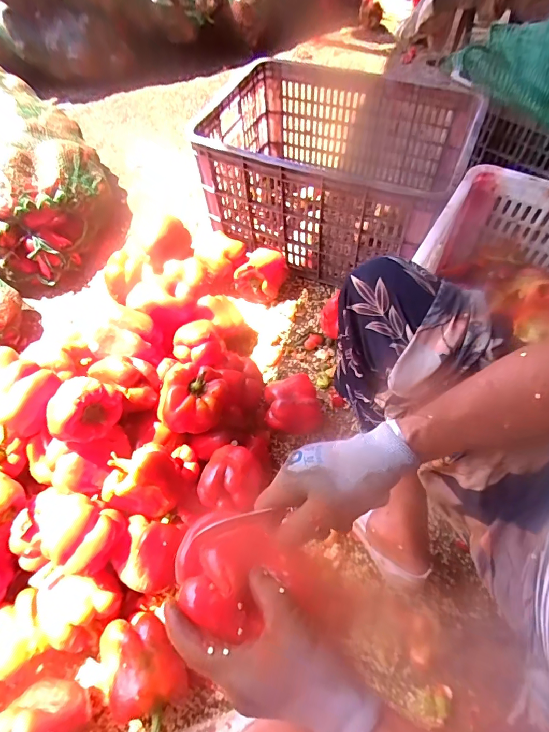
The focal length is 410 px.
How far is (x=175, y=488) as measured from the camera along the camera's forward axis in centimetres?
61.3

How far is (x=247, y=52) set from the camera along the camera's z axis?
166.2 cm

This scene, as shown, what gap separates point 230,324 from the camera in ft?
2.739

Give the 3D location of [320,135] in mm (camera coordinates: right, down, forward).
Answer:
(118, -593, 1050)

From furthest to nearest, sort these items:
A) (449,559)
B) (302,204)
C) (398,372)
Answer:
(302,204)
(449,559)
(398,372)

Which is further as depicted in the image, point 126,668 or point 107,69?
point 107,69

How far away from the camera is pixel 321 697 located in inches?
11.16

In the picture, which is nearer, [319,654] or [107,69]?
[319,654]

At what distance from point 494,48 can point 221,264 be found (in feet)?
2.335

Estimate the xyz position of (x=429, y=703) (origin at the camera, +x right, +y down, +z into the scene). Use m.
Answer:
(0.207, 0.453, 0.547)

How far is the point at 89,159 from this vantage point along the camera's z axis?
105.4 centimetres

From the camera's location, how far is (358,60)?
1.599 m

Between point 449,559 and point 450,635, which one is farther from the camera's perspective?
point 449,559

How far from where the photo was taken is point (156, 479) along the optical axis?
1.936ft

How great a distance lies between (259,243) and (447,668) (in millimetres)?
845

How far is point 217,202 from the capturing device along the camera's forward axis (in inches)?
34.95

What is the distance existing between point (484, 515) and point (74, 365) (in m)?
0.649

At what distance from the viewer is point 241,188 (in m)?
0.827

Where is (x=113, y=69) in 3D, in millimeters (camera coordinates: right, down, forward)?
(-584, -1077, 1483)

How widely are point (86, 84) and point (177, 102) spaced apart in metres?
0.381

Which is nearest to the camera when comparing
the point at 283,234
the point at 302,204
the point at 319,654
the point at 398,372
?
the point at 319,654

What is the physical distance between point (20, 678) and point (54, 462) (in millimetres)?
296

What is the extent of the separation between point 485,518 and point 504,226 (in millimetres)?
518
